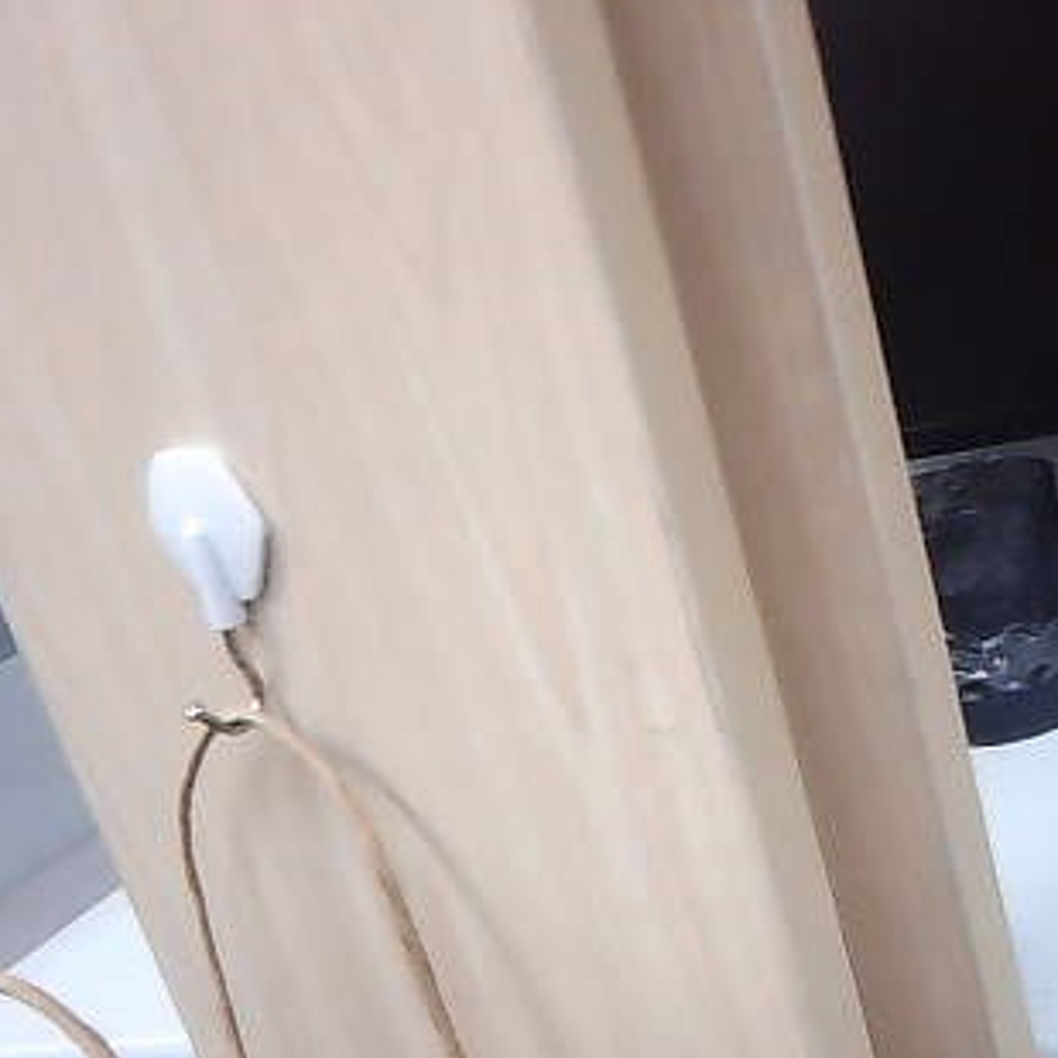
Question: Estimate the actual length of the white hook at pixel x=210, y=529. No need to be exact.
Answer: close to 3 centimetres

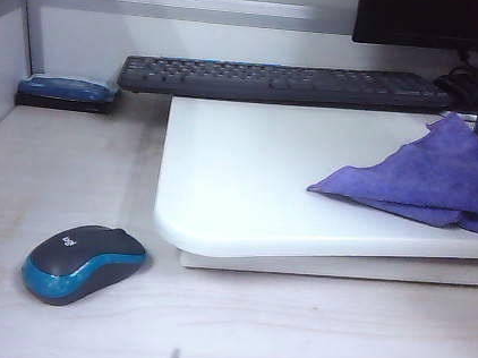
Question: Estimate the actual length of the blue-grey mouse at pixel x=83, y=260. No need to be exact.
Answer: close to 8 centimetres

